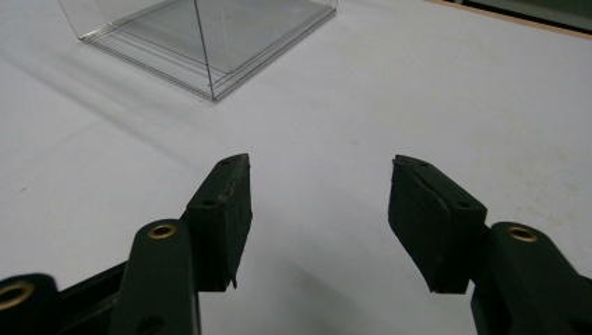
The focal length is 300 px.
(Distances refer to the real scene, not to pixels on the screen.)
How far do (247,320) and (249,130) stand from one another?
115mm

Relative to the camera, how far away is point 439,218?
75 millimetres

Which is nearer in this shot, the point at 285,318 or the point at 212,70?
the point at 285,318

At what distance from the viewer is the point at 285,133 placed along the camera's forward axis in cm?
19.9

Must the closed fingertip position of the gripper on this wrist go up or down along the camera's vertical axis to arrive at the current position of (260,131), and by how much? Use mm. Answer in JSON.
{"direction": "up", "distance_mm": 30}

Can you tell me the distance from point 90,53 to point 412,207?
0.934 ft

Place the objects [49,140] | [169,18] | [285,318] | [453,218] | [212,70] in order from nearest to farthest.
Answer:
[453,218], [285,318], [49,140], [212,70], [169,18]

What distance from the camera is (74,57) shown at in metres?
0.25

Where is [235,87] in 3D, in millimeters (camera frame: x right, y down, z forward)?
(-46, -61, 230)

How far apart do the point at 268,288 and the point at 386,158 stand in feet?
0.34

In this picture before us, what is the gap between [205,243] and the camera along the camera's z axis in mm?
72

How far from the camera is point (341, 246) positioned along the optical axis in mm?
148

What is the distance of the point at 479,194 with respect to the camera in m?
0.17

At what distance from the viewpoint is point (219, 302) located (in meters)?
0.13

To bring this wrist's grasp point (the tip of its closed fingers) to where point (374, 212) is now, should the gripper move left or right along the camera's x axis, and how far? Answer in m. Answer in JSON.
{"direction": "right", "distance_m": 0.033}

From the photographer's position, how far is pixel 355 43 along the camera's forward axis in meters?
0.28

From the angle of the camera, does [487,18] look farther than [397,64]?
Yes

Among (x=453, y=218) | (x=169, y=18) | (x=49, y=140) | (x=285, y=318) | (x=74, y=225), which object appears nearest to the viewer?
(x=453, y=218)

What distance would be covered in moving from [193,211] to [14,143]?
7.35 inches

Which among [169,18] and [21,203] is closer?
[21,203]

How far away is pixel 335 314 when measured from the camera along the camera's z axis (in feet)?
0.42

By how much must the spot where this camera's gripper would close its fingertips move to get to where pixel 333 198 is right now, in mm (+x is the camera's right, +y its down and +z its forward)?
(12, 11, 54)

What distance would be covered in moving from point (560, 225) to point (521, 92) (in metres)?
0.13

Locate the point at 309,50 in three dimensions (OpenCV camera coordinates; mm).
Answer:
(12, -103, 269)

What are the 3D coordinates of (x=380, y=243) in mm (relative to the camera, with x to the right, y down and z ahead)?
(42, 38, 150)

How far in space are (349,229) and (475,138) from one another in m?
0.12

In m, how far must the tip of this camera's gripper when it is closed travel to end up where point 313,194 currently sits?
0.06
